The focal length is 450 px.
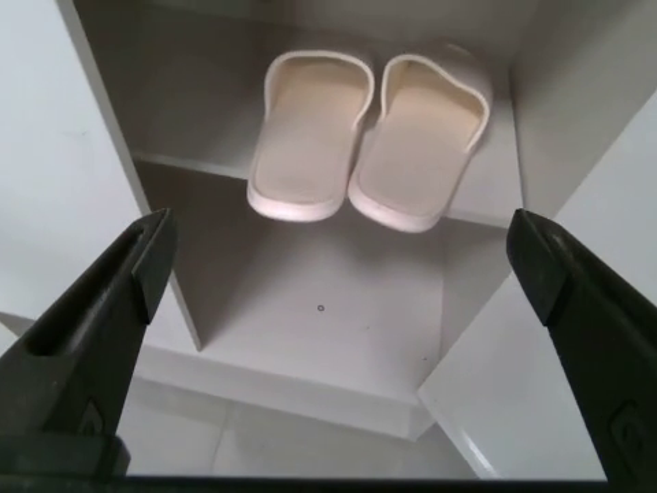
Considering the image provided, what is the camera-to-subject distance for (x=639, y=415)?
3.03 inches

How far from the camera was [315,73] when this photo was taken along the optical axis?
35.3 centimetres

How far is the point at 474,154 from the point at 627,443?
0.892 feet

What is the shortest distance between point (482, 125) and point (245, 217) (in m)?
0.300

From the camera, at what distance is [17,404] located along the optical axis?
64 millimetres

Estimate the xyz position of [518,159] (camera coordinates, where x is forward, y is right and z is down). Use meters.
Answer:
(0.327, 0.137, -0.063)

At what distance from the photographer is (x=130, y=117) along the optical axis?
0.363 m

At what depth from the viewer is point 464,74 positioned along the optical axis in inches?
12.44

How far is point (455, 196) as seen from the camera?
30.6 cm

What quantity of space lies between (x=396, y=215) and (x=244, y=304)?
0.231 m

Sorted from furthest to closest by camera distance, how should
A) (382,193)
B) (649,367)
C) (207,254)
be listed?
(207,254)
(382,193)
(649,367)

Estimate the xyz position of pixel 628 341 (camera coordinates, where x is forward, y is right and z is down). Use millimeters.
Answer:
(80, 53, 17)

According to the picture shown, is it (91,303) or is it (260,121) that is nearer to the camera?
(91,303)

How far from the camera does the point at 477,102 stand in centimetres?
33.3

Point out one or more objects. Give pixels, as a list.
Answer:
- cream slippers (409, 154)

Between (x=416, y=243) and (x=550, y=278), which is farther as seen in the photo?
(x=416, y=243)

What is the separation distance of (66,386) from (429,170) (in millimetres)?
272

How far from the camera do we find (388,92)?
1.073 feet
